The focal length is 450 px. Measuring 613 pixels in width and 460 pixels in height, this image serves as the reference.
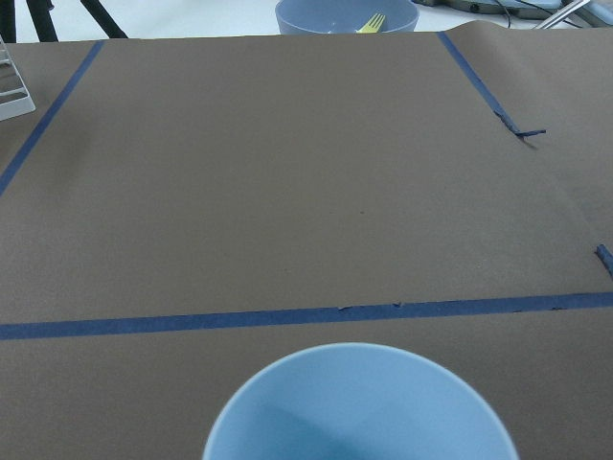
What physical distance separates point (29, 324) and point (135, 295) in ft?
0.183

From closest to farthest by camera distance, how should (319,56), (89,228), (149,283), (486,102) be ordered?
(149,283) → (89,228) → (486,102) → (319,56)

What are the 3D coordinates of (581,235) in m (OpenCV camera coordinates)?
(0.177, 0.002, 0.287)

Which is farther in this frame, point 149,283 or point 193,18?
point 193,18

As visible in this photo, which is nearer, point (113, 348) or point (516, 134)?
point (113, 348)

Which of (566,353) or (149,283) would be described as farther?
(149,283)

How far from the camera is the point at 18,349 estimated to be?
0.229m

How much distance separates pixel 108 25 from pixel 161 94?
402 mm

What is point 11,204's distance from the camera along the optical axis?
1.014 feet

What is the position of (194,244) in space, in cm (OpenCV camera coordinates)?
(-7.1, 0.8, 28.1)

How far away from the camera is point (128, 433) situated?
0.651 feet

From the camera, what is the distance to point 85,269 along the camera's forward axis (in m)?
0.267

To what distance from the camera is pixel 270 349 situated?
0.749 ft

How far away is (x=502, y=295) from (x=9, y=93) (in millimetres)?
443

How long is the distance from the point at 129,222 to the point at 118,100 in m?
0.176

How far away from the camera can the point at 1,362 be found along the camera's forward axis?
223 mm

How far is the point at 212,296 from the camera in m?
0.252

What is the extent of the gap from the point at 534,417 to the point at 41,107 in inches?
17.58

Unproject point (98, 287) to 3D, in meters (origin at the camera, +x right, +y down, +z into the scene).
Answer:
(-0.120, 0.032, 0.257)

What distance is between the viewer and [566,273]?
0.866ft

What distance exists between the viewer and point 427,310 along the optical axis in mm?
244

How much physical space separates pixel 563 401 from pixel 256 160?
0.820ft

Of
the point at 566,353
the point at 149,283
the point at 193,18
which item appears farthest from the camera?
the point at 193,18
